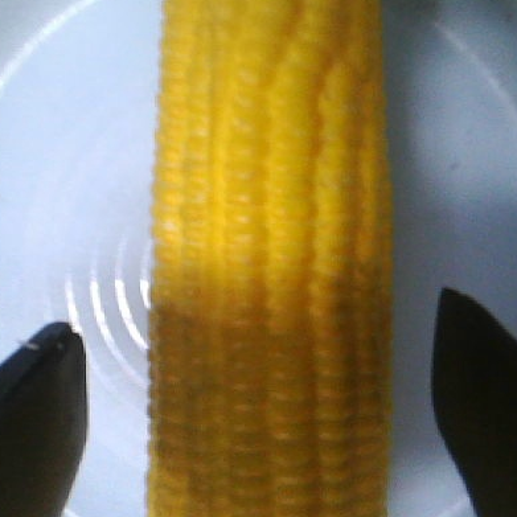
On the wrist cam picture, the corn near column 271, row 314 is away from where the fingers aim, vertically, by 13 mm up.
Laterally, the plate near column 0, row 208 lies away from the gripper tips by 69 mm left.
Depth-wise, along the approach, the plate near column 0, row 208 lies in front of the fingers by 60 mm.
